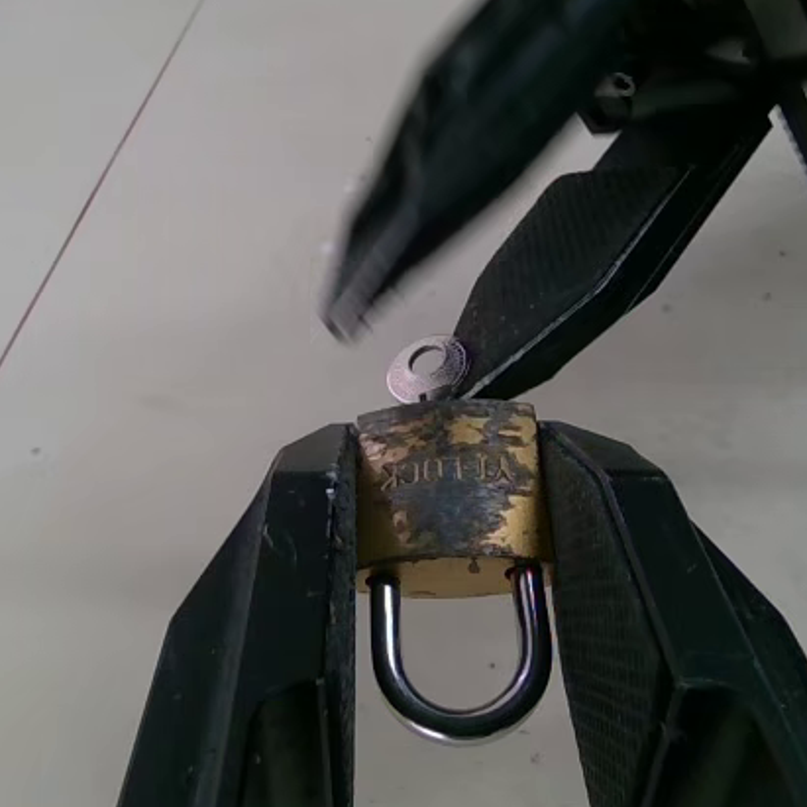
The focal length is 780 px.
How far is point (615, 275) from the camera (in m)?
0.11
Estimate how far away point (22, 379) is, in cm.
23.4
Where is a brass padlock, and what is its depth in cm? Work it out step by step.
Pixel: (454, 515)
Opposite edges: (454, 401), (454, 743)
Apparent span = 743 - 401 = 342 px
Physical span ≈ 3.8 cm
Depth = focal length × physical span / apparent span = 780 × 3.8 / 342 = 8.7 cm
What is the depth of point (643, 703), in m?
0.06
